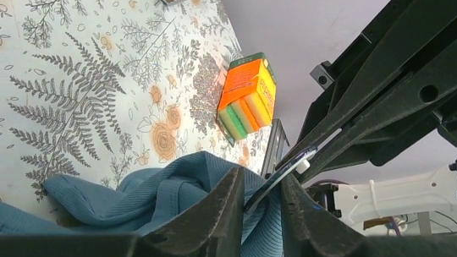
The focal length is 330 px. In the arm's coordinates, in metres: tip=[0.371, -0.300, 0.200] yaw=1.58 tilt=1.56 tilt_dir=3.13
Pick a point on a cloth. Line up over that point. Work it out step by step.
Cloth: pixel (151, 196)
Spot straight below the gripper: (19, 227)
Gap right in the image: about 0.044 m
Gap up in the image: about 0.033 m
Image right, in the arm's axes = (cos(yaw), sin(yaw)) = (cos(1.58), sin(1.58)) = (-0.009, 1.000)
Image up, in the arm's axes = (-sin(yaw), cos(yaw)) = (-1.000, -0.009)
Move = gap right * image right + gap up * image up = 0.044 * (-0.009, 1.000) + 0.033 * (-1.000, -0.009) = (-0.033, 0.044) m
Goal = tip + move = (0.371, -0.300) + (-0.033, 0.044) = (0.338, -0.256) m
Distance to move = sqrt((-0.033)^2 + 0.044^2) = 0.055 m
Lined up to begin with (within 0.02 m)? 0.055 >= 0.02, so no
